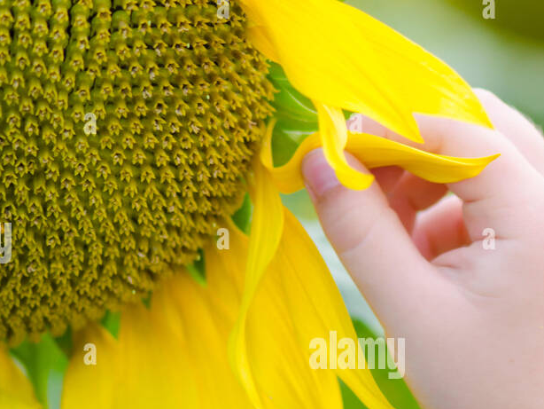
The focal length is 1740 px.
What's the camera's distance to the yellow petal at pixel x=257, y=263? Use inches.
Roughly 19.1 in from the viewpoint.
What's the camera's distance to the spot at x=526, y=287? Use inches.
Roughly 18.7 in from the viewpoint.
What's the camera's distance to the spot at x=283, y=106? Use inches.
Roughly 19.2 in from the viewpoint.
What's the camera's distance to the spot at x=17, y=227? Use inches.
Roughly 18.6 in from the viewpoint.
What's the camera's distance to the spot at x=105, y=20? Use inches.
Roughly 17.8 in from the viewpoint.
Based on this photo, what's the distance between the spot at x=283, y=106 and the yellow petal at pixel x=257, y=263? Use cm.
About 4.4 cm apart.
